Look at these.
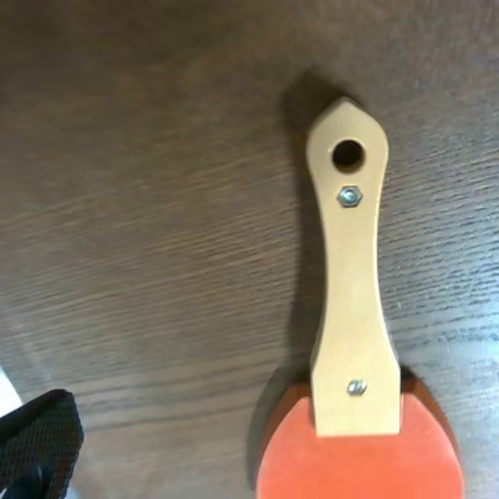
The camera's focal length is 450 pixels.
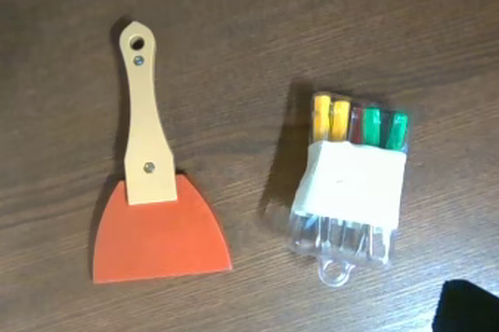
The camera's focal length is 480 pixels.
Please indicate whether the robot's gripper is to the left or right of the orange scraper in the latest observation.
right
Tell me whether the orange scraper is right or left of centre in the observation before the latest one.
right
